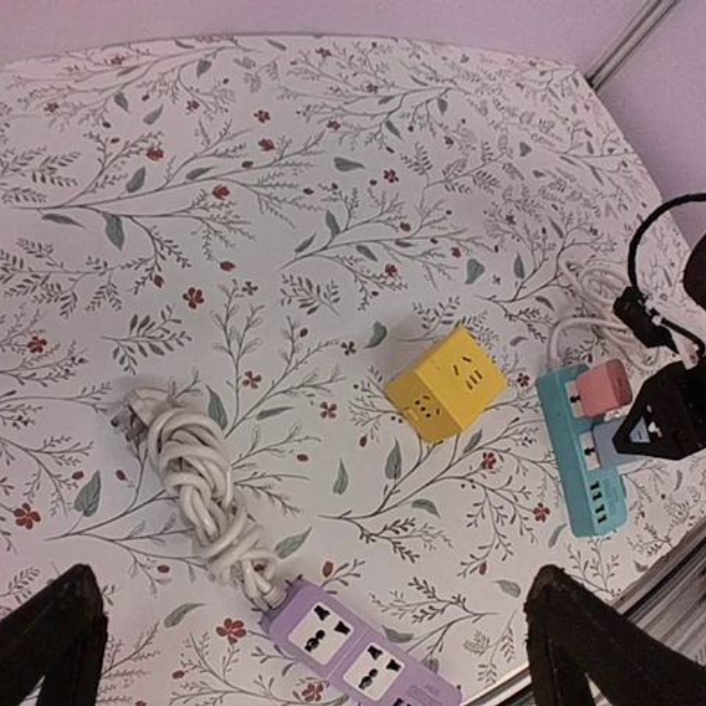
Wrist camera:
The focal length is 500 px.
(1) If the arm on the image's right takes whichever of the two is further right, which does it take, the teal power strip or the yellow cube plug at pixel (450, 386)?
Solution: The teal power strip
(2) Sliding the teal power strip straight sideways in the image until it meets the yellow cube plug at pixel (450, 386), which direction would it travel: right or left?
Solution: Left
